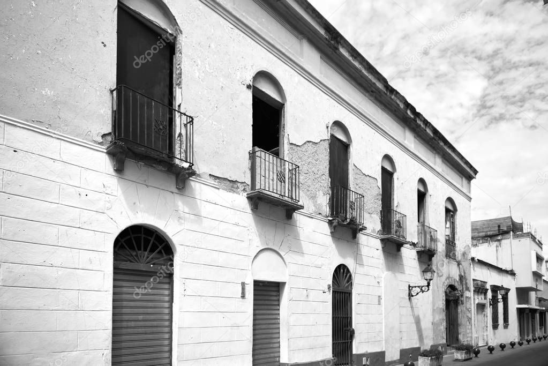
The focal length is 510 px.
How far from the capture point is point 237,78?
10.2m

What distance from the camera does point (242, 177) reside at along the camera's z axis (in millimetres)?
10023

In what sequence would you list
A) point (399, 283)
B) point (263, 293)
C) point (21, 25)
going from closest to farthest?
point (21, 25) → point (263, 293) → point (399, 283)

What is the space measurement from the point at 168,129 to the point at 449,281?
16.0 meters

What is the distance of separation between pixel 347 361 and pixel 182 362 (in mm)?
6446

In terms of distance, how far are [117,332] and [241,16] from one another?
6.50 metres

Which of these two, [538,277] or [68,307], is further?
[538,277]

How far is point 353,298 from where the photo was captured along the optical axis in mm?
13766

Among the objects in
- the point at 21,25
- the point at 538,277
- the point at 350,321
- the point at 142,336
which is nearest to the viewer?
the point at 21,25

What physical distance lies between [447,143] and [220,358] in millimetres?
15914

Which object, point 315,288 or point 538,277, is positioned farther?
point 538,277

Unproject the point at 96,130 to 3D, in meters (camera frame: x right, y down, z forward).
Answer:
(-2.55, -0.75, 7.30)

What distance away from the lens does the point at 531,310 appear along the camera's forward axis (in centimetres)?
4125

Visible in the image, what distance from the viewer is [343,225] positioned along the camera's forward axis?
42.7ft

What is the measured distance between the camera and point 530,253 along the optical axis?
3822 centimetres

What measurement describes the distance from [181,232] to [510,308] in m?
30.4

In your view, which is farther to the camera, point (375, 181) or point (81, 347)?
point (375, 181)

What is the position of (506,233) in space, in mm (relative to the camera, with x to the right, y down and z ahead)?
(18644, 4038, 40750)

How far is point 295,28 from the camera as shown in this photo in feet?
39.8

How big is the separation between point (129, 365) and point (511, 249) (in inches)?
1490

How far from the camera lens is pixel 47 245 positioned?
6.46m

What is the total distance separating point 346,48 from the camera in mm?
13930

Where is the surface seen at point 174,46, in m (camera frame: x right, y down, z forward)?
(-1.74, -2.39, 8.91)
